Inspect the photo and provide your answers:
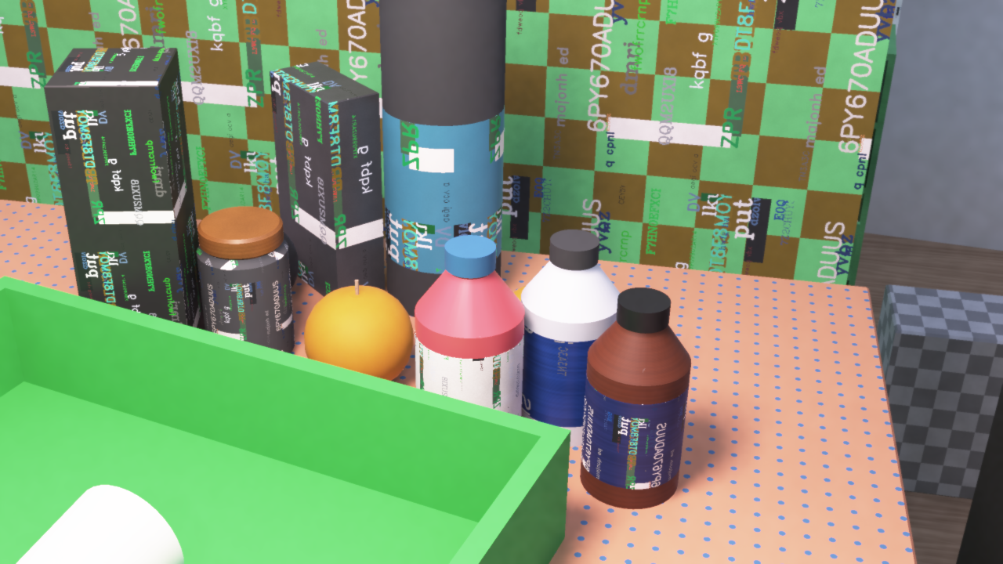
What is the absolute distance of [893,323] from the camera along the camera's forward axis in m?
2.031

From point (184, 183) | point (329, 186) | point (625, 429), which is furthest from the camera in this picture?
point (329, 186)

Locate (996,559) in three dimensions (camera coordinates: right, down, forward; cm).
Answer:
(39.3, 22.0, 95.8)

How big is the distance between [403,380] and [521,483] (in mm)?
235

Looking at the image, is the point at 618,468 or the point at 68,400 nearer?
the point at 618,468

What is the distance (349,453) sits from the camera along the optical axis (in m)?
0.715

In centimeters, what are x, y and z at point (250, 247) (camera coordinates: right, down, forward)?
(-16.4, -2.2, 79.0)

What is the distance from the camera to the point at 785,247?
1177 mm

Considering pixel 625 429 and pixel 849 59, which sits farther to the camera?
pixel 849 59

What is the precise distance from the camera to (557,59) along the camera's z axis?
1130mm

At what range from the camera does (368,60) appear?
1.166 meters

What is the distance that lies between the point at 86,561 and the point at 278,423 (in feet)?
0.574

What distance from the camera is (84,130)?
2.376 feet

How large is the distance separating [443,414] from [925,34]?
8.096 ft

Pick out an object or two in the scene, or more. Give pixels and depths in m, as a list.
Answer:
- bottle (635,405): 0.679 m
- box (127,179): 0.741 m

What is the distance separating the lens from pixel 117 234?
0.758 metres

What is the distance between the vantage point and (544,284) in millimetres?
735

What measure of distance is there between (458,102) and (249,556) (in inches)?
13.16
